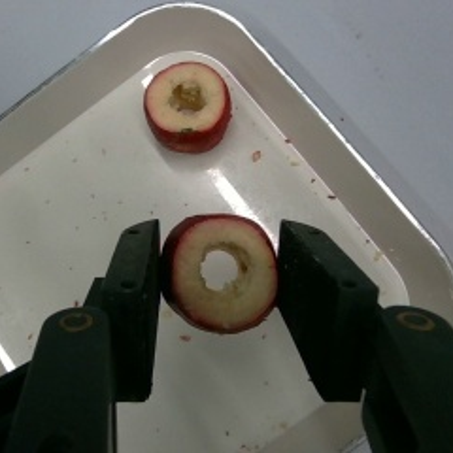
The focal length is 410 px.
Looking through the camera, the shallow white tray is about 15.6 cm away.
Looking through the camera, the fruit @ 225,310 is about 8.2 cm away.
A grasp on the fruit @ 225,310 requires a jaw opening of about 2.3 cm.
